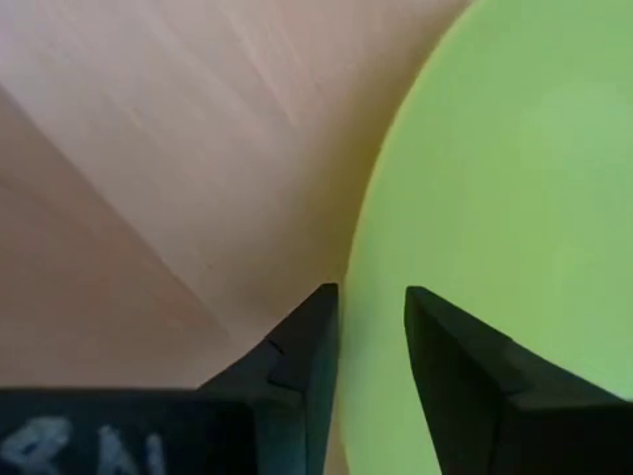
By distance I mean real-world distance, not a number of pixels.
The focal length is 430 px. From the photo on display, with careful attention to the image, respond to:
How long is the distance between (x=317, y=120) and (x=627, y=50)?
0.125 m

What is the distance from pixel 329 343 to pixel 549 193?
0.348 feet

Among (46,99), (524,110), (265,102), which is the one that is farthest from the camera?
(524,110)

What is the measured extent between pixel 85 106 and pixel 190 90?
0.022m

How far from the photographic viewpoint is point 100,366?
9.3 cm

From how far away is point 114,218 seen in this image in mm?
92

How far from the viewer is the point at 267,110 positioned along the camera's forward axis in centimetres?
10.5

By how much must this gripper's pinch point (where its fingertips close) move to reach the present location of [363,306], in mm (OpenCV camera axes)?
(-1, 1, 11)

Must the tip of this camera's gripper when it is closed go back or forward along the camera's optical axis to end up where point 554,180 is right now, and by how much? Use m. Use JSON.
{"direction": "forward", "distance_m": 0.037}

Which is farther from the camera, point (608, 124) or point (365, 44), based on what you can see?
point (608, 124)

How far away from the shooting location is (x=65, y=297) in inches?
3.50

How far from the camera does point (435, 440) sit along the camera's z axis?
0.277ft

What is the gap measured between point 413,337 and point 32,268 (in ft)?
0.268

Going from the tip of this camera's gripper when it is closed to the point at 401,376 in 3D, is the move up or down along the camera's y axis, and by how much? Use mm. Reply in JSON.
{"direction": "down", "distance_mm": 24}

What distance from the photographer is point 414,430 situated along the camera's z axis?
0.134m

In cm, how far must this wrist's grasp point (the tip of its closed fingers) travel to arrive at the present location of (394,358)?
2.6

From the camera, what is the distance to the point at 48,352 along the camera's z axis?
0.088 m

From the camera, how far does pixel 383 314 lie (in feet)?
0.401

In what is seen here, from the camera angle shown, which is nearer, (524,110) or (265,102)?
(265,102)

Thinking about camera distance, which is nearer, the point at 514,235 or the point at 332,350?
the point at 332,350

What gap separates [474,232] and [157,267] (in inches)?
3.70

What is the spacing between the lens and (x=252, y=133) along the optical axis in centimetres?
10.4

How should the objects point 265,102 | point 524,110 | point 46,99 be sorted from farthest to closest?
point 524,110 → point 265,102 → point 46,99

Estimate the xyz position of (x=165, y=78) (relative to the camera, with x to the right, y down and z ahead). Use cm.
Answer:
(-3.3, -3.5, 9.4)

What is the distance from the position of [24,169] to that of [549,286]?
162mm

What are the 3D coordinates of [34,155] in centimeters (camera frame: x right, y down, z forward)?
(-5.5, -1.6, 8.5)

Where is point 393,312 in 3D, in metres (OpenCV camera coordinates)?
(0.023, 0.022, 0.124)
